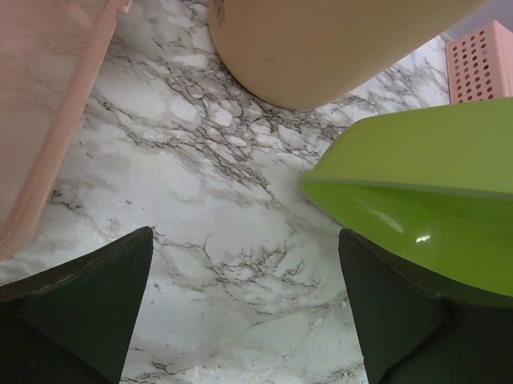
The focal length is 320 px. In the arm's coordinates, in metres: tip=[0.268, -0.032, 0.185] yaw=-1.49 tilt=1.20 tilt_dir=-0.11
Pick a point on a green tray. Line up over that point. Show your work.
Green tray: at (419, 180)
Going straight down, the gripper lands at: (170, 260)
Gap right in the image ≈ 0.099 m
Gap up in the image ≈ 0.035 m
Image right, in the arm's axes = (cos(yaw), sin(yaw)) = (cos(-1.49), sin(-1.49)) = (0.081, -0.997)
Image up, in the arm's axes = (-sin(yaw), cos(yaw)) = (0.997, 0.081)
Move = gap right × image right + gap up × image up = 0.099 × (0.081, -0.997) + 0.035 × (0.997, 0.081) = (0.043, -0.096) m
Target = tip + move = (0.268, -0.032) + (0.043, -0.096) = (0.311, -0.128) m
Length of the move = √(0.043² + (-0.096)²) = 0.105 m
Already lined up (within 0.02 m)? 0.105 ≥ 0.02, so no
